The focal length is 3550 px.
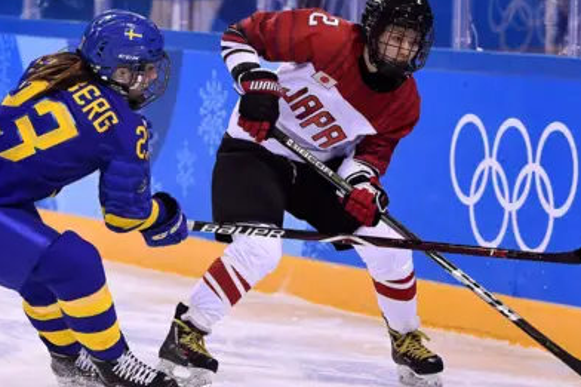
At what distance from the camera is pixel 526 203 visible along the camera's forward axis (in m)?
9.97

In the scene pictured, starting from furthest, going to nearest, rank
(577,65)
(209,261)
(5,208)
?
(209,261) > (577,65) > (5,208)

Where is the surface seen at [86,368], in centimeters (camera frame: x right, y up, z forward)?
(-47, -40, 821)

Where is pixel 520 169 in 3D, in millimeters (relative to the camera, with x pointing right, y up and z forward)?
(651, 67, 10037)

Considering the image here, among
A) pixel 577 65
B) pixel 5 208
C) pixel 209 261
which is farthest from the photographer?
pixel 209 261

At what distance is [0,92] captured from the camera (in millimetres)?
13943

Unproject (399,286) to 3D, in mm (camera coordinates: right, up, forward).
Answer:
(270, -231, 8810)

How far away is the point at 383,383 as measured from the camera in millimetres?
8765

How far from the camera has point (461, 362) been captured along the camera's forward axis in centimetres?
939

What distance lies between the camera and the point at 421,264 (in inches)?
421

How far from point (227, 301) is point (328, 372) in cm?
59

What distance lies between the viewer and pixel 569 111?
9.82 m

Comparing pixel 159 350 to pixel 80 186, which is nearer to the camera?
pixel 159 350

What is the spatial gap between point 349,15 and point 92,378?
381 cm

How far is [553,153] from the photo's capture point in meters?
9.86

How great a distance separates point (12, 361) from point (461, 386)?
112 centimetres

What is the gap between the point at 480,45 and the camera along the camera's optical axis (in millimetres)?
10834

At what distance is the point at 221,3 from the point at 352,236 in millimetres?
4507

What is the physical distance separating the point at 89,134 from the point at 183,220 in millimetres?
487

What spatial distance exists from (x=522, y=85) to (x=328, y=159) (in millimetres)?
1466

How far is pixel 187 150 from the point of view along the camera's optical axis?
12399mm

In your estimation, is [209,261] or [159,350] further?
[209,261]

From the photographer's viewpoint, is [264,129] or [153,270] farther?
[153,270]
